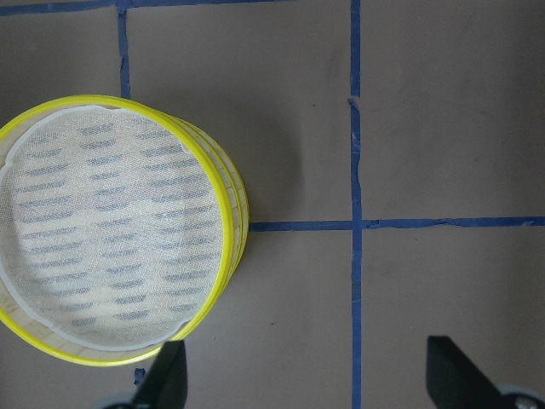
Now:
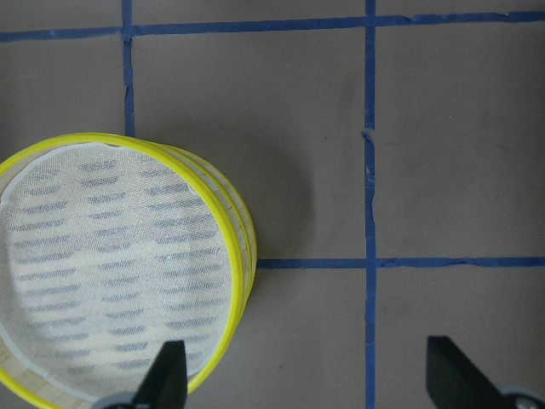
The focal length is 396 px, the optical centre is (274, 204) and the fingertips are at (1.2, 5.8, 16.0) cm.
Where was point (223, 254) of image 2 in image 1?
[215, 211]
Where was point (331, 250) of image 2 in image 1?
[319, 213]
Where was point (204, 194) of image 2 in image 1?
[198, 153]
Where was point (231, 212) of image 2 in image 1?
[222, 172]
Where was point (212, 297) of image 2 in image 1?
[205, 252]
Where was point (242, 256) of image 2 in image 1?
[232, 212]
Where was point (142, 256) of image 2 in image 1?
[140, 214]
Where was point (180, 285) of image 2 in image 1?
[176, 240]
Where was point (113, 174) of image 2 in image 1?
[111, 136]
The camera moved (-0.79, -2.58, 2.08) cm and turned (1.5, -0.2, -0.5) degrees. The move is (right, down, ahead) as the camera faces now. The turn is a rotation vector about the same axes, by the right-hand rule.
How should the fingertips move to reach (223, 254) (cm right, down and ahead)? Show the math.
Same point in image 1: (215, 211)
Lens distortion: small
With the camera's turn undone = (215, 211) rotated by (-1.5, 0.2, 0.5) degrees = (216, 221)
Disparity in y = 221 − 254 = -33 px
Pixels from centre = 221 − 204 = 17 px
Depth = (focal length × move down − pixels from centre × move ahead) ÷ disparity = (396 × (-2.58) − 17 × 2.08) ÷ (-33) = (-1021.68 − 35.36) ÷ (-33) = -1057.04 ÷ (-33) = 32.0 cm
Right of the camera = (x − centre x) × depth ÷ focal length = (223 − 274) × 32.0 ÷ 396 = -4.1 cm
Down from the camera = (y − centre y) × depth ÷ focal length = (254 − 204) × 32.0 ÷ 396 = 4.0 cm
From the fingertips = (right, down, depth) − fingertips = (-4.1, 4.0, 32.0) − (1.2, 5.8, 16.0) = (-5.3, -1.8, 16.0) cm
Would closing now pinch that exact spot? no
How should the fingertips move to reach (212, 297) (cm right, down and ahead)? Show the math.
Same point in image 1: (205, 252)
Lens distortion: small
With the camera's turn undone = (205, 252) rotated by (-1.5, 0.2, 0.5) degrees = (206, 262)
Disparity in y = 262 − 297 = -35 px
Pixels from centre = 262 − 204 = 58 px
Depth = (focal length × move down − pixels from centre × move ahead) ÷ disparity = (396 × (-2.58) − 58 × 2.08) ÷ (-35) = (-1021.68 − 120.64) ÷ (-35) = -1142.32 ÷ (-35) = 32.6 cm
Right of the camera = (x − centre x) × depth ÷ focal length = (212 − 274) × 32.6 ÷ 396 = -5.1 cm
Down from the camera = (y − centre y) × depth ÷ focal length = (297 − 204) × 32.6 ÷ 396 = 7.7 cm
From the fingertips = (right, down, depth) − fingertips = (-5.1, 7.7, 32.6) − (1.2, 5.8, 16.0) = (-6.3, 1.9, 16.6) cm
Would closing now pinch that exact spot? no
